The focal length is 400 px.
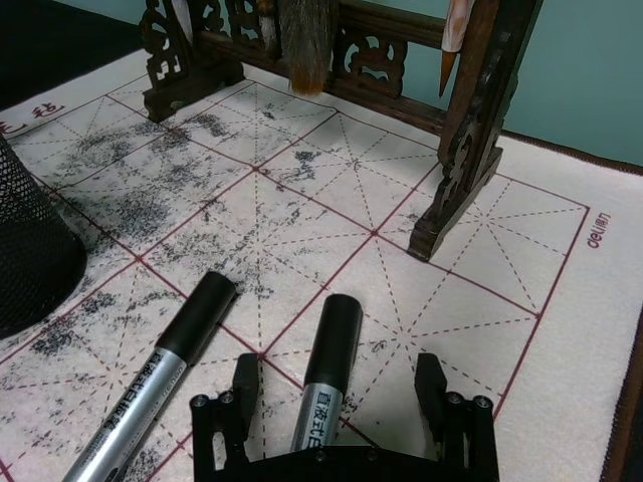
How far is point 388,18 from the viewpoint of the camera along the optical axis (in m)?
0.205

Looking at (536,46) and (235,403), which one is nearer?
(235,403)

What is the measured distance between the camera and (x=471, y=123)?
0.609 ft

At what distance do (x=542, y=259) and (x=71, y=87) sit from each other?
1.417 ft

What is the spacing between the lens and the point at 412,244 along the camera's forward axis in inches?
8.95

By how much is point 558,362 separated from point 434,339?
57 mm

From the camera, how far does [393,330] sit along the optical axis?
200mm

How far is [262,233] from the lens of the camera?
0.809ft

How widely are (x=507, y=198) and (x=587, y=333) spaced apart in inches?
3.95

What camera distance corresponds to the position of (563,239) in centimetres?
23.6

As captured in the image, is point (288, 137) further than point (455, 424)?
Yes

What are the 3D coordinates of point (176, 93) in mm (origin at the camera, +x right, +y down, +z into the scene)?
(-122, -126, 337)

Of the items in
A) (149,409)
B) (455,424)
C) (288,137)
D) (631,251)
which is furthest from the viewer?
(288,137)

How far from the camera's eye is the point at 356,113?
13.23 inches

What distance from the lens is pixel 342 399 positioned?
0.167 meters

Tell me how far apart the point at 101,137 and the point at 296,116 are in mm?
162

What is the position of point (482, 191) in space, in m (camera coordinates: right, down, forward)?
(0.111, -0.034, 0.267)

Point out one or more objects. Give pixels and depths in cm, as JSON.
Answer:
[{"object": "marker", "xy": [335, 332], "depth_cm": 18.2}]
